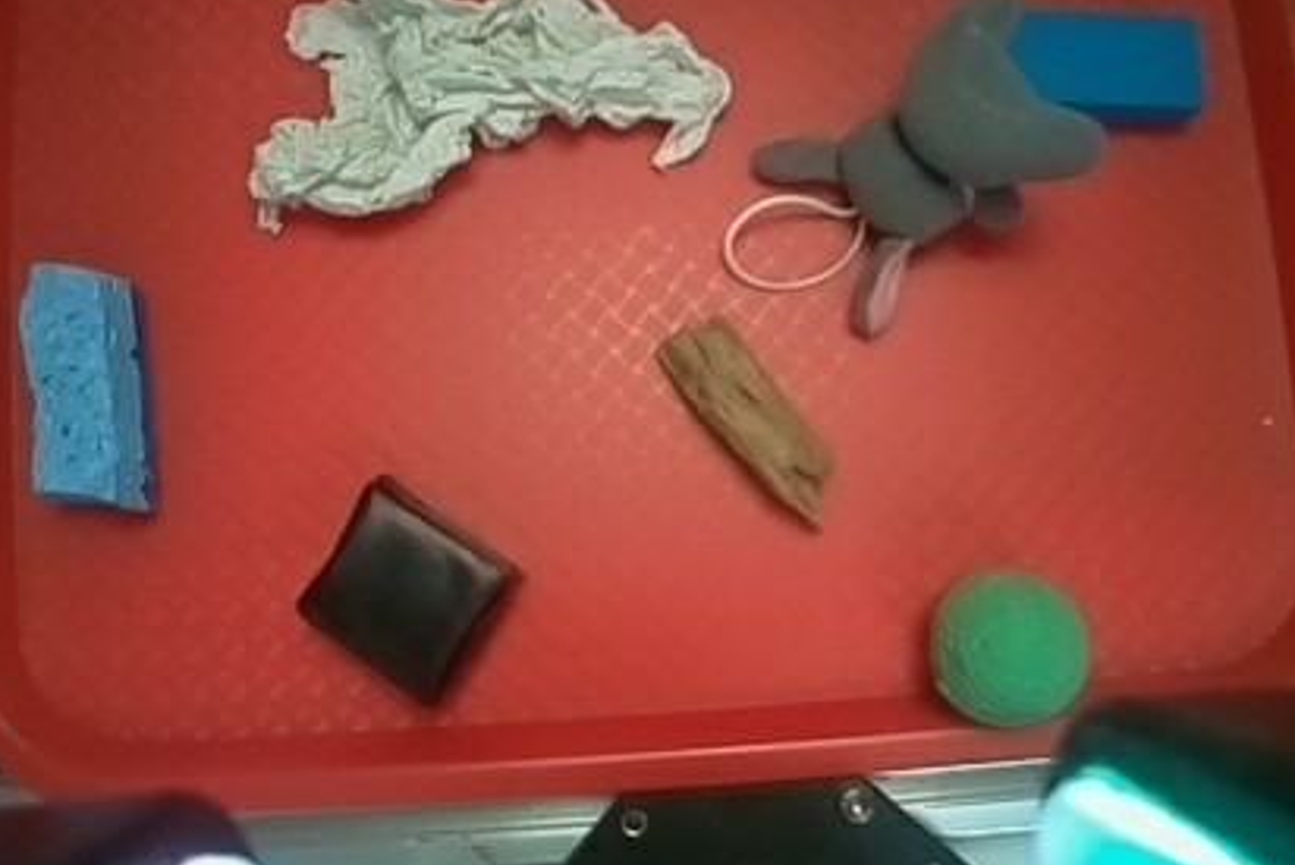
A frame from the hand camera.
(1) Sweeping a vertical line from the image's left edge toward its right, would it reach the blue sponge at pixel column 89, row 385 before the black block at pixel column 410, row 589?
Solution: yes
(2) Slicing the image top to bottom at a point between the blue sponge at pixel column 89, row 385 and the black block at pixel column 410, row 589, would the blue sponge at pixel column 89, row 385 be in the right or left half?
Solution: left
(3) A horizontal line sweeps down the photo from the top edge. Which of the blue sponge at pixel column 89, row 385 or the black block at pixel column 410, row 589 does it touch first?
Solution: the blue sponge
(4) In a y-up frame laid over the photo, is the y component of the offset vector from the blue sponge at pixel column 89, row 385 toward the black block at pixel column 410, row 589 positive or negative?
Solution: negative
